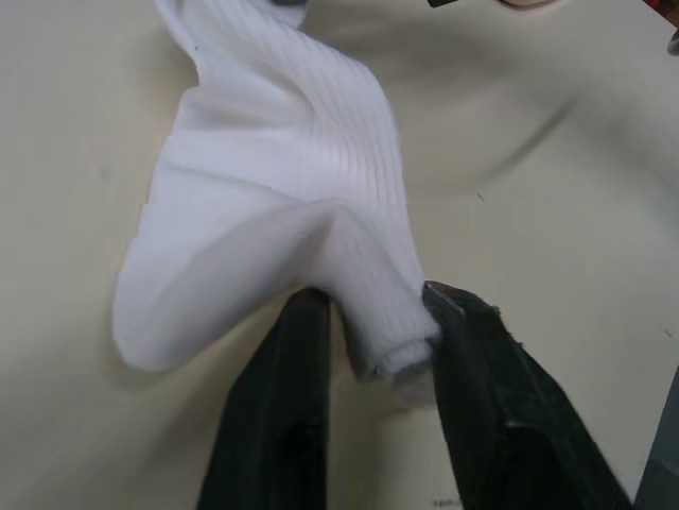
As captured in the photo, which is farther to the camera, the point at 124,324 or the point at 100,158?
the point at 100,158

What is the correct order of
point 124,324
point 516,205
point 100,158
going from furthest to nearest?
point 516,205 > point 100,158 > point 124,324

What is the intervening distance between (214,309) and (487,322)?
53mm

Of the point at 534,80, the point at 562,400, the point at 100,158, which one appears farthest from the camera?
the point at 534,80

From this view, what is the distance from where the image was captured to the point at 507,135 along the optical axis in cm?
20.8

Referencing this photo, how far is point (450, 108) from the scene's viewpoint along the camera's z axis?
0.20 meters

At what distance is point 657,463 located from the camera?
13.4 cm

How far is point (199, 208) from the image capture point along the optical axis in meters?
0.11

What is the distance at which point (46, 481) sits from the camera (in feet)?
0.26

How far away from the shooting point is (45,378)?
86mm

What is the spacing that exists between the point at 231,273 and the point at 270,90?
0.07 meters

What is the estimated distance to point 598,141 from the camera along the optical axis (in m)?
0.25

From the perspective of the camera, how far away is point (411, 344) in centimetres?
7.2

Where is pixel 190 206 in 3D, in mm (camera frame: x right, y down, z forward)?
(-38, -12, 108)

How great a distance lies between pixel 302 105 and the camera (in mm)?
126

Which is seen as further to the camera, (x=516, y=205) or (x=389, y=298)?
(x=516, y=205)

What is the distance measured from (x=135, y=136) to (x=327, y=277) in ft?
0.27

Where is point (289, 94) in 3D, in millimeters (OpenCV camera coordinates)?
(-15, -48, 126)

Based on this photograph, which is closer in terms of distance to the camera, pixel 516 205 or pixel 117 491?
pixel 117 491

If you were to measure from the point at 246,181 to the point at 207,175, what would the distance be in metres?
0.01

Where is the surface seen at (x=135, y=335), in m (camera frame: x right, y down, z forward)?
(-0.044, 0.018, 0.091)

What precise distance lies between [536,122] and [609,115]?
0.293ft
